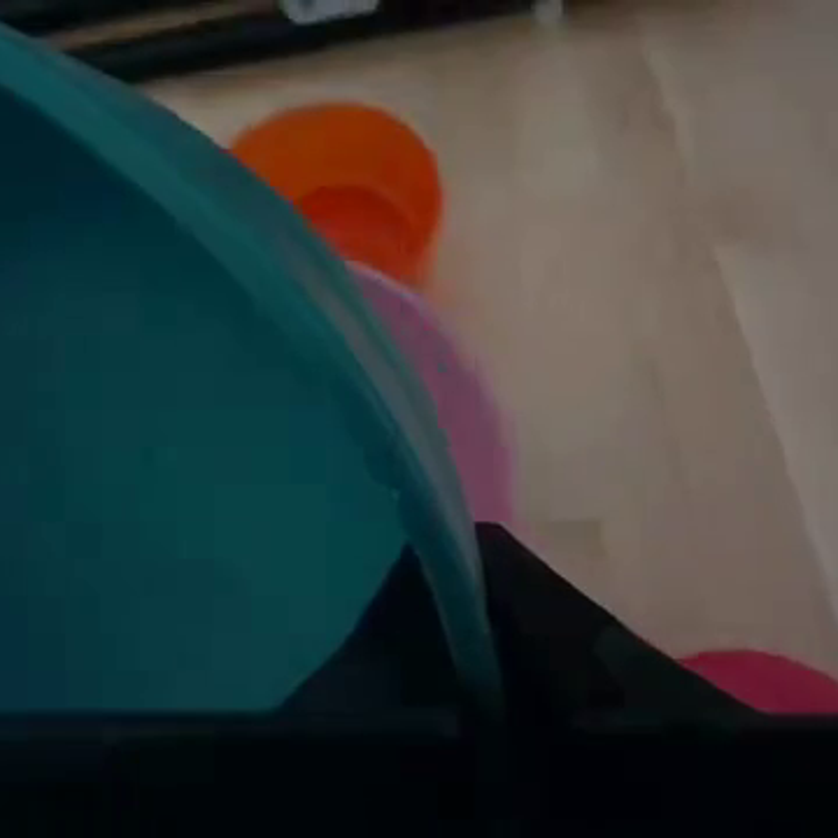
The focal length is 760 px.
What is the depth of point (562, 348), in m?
0.359
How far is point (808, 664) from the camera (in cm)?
30.2
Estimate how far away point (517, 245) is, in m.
0.381
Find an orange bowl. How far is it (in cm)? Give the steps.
Position in the image: (345, 161)
Edge pixels: (288, 109), (431, 243)
Span in the image = √((431 - 288)² + (243 - 109)²) = 196 px
Actual span ≈ 9.8 cm
Distance = focal length × actual span / span in the image = 760 × 9.8 / 196 = 38.0 cm
